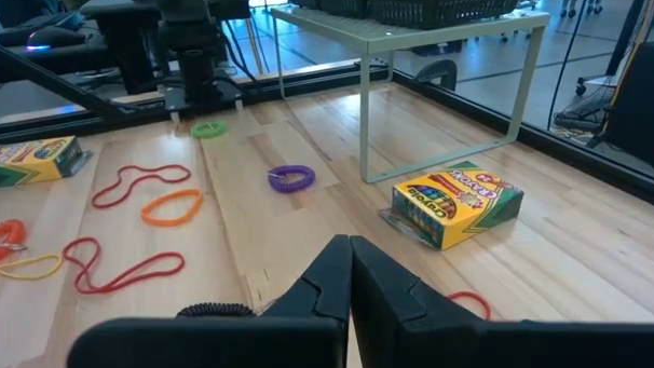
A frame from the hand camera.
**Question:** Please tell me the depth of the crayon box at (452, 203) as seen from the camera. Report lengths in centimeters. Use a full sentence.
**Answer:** Measured from the camera, the crayon box at (452, 203) is 31.4 centimetres away.

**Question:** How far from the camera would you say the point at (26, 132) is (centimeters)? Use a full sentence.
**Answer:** The point at (26, 132) appears at a camera distance of 52.6 centimetres.

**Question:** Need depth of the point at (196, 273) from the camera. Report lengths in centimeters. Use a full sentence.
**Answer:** The camera is separated from the point at (196, 273) by 29.0 centimetres.

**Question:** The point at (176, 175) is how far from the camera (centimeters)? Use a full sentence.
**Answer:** The camera is separated from the point at (176, 175) by 42.9 centimetres.

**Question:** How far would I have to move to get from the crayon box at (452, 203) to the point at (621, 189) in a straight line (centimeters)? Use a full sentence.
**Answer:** The distance from the crayon box at (452, 203) to the point at (621, 189) is 20.1 centimetres.

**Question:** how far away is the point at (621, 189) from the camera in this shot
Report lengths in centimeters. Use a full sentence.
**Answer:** The camera sees the point at (621, 189) at a depth of 36.6 centimetres.

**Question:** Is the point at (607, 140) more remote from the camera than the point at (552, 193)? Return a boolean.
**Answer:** true

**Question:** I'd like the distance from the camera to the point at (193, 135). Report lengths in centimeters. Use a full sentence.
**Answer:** Measured from the camera, the point at (193, 135) is 52.1 centimetres away.

